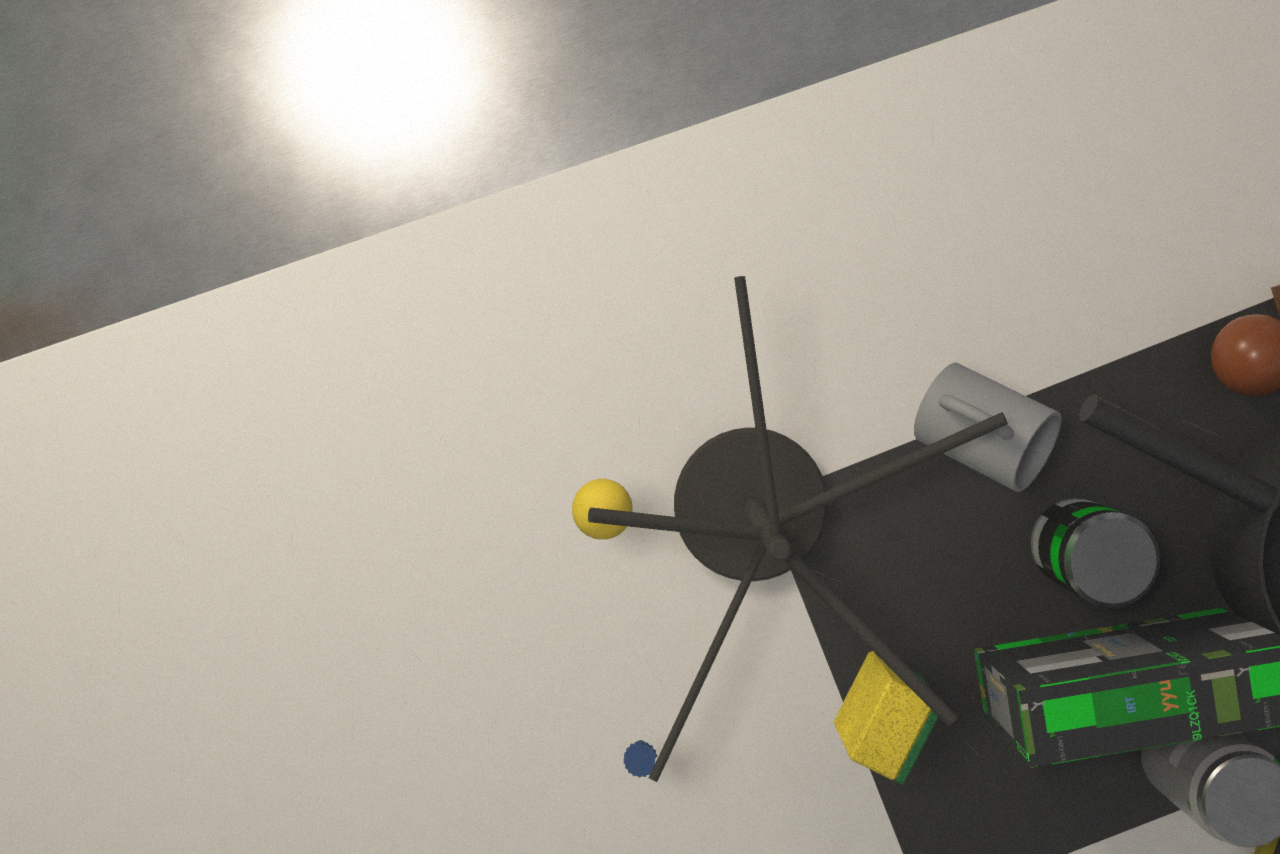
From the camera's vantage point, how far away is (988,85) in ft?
4.153

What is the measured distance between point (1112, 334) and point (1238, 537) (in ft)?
0.635

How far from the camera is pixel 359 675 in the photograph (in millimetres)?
1296

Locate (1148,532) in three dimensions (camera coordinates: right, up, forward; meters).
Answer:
(0.391, -0.081, 1.178)

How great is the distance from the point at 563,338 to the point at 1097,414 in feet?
1.418

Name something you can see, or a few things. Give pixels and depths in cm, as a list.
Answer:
- jar (1221, 786): 115.9 cm
- sponge (883, 721): 102.8 cm

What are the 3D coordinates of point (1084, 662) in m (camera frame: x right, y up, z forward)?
(0.345, -0.183, 1.189)

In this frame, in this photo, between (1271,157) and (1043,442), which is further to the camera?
(1271,157)

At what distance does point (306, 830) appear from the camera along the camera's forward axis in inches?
51.32

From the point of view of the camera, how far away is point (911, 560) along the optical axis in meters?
1.289

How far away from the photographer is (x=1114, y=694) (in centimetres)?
114.3

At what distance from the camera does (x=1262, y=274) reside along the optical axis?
1275 mm

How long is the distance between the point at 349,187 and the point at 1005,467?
1311 mm

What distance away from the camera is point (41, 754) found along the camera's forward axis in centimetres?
130.0

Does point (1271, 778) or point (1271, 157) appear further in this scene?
point (1271, 157)

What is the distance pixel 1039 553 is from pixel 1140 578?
0.321 ft

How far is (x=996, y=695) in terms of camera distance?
48.35 inches

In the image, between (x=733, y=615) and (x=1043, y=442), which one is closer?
(x=733, y=615)
